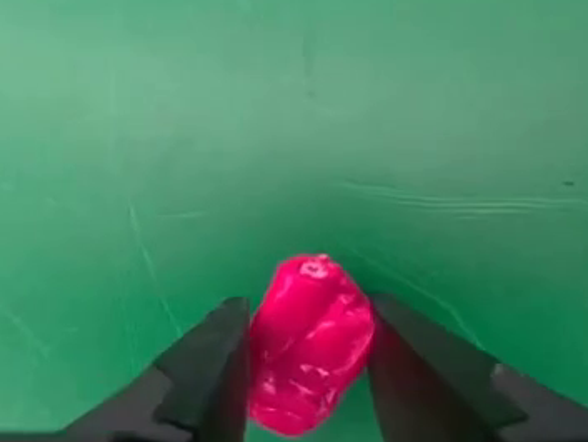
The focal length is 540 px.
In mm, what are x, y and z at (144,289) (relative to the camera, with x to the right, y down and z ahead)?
(-37, 17, 130)

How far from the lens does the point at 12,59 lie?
0.13 meters

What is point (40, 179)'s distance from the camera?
130 millimetres

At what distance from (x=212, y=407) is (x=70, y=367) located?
0.272 ft

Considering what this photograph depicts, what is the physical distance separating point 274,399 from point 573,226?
8.2 cm

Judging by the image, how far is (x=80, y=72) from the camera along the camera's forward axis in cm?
12.9

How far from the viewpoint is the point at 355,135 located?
129mm

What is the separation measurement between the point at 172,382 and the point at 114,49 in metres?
0.09

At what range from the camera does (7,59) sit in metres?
0.13

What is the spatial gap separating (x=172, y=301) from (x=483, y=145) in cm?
8.3

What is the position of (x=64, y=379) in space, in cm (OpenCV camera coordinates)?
(-5.8, 4.0, 13.1)

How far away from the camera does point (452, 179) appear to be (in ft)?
0.42

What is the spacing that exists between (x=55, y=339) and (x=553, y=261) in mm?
122

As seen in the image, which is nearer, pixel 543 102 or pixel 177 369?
pixel 177 369

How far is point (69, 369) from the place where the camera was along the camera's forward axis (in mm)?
131

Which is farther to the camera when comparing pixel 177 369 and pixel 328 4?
pixel 328 4

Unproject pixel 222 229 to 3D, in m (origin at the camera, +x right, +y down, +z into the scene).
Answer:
(-0.018, 0.002, 0.130)

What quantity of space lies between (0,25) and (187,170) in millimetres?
59

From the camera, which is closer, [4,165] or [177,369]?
[177,369]

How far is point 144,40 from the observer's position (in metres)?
0.13

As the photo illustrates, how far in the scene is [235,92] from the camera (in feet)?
0.42
